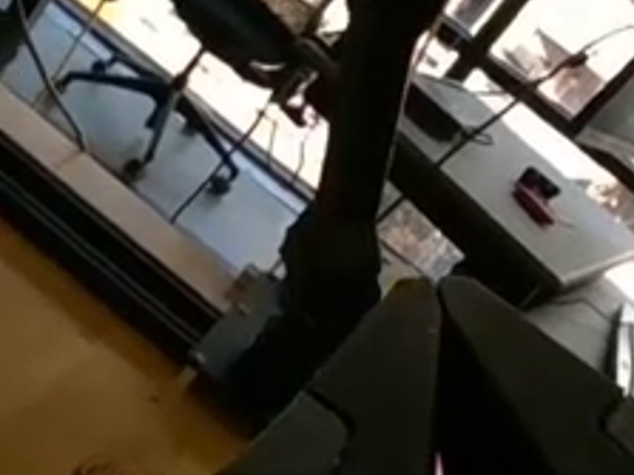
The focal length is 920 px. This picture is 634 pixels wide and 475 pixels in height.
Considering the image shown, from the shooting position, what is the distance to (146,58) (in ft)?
10.76

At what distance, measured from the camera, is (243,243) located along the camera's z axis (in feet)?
9.47

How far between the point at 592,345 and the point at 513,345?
1.18 metres

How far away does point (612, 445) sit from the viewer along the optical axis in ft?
0.22

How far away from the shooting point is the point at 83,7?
10.356ft

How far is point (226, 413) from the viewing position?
72.5 cm

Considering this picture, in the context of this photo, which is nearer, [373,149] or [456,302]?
[456,302]

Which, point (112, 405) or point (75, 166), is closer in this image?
point (112, 405)

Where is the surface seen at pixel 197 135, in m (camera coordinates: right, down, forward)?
(-0.421, -0.365, 3.257)

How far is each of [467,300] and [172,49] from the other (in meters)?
3.29

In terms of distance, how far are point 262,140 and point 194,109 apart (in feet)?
0.88

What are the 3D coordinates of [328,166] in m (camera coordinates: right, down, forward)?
(0.008, -0.051, 0.647)

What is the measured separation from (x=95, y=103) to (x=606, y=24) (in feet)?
5.91

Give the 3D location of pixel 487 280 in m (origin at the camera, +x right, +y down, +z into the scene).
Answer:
(0.203, 0.050, 1.101)

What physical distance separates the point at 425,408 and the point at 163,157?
298.9 centimetres

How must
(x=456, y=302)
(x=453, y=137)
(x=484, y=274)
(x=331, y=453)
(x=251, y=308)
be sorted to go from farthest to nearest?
(x=453, y=137) → (x=484, y=274) → (x=251, y=308) → (x=456, y=302) → (x=331, y=453)

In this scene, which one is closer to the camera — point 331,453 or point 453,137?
point 331,453

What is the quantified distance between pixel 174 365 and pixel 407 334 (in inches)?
25.96

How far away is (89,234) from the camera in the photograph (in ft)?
2.53

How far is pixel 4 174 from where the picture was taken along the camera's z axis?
760mm

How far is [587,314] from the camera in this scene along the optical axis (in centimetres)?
130.5

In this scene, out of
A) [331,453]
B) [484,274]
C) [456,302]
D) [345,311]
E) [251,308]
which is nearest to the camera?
[331,453]

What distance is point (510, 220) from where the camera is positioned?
112.3cm
